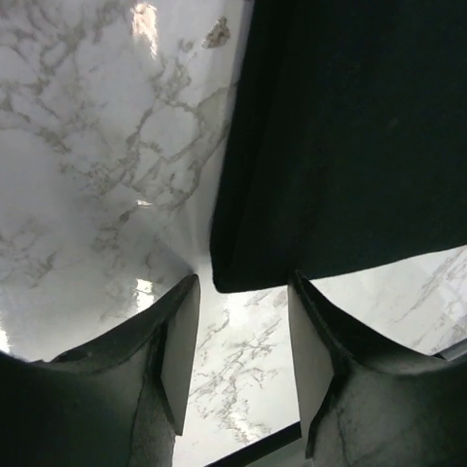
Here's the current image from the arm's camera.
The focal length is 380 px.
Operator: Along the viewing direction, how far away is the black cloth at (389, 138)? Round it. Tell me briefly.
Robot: The black cloth sits 14 cm from the camera.
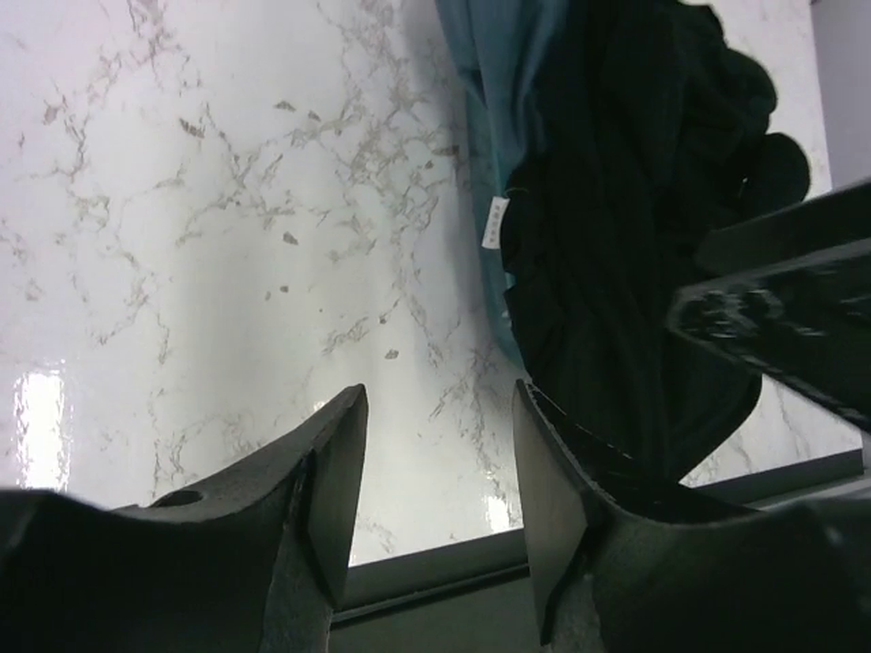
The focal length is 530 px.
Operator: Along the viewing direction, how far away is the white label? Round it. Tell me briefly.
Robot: The white label sits 31 cm from the camera.
